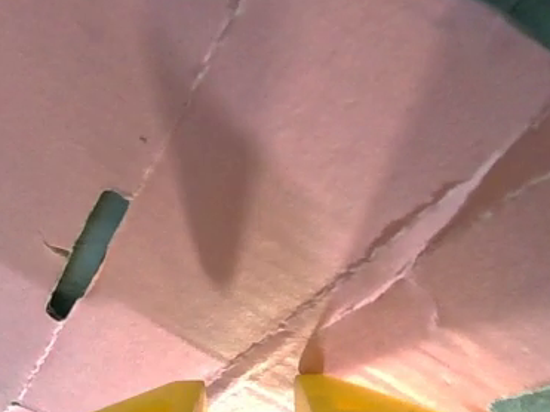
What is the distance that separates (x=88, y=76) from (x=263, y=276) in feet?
0.12

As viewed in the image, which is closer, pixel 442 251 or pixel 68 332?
pixel 442 251

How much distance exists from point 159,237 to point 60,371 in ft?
0.18

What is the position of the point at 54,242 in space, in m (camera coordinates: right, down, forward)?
(-0.035, 0.006, 0.089)

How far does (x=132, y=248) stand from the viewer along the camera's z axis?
0.09 meters

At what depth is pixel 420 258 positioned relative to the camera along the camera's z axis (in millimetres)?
71

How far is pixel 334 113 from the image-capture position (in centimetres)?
6.1

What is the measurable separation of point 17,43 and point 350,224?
45 millimetres

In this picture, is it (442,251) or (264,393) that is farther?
(264,393)

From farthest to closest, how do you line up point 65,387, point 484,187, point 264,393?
point 65,387 > point 264,393 > point 484,187

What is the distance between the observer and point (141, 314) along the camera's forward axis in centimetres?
9.6

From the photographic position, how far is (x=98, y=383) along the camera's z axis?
0.12 m

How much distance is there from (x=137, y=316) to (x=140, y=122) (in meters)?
0.04

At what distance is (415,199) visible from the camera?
0.07 meters

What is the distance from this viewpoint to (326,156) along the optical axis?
65mm

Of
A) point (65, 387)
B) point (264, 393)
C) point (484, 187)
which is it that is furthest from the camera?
point (65, 387)

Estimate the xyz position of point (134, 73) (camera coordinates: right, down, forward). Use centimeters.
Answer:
(-1.6, -1.5, 6.4)

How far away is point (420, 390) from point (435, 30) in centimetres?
5.7

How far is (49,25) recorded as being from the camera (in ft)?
0.21

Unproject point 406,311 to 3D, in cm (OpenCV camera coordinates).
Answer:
(1.7, 1.4, 7.8)

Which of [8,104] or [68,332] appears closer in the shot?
[8,104]

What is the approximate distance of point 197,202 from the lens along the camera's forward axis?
75 millimetres
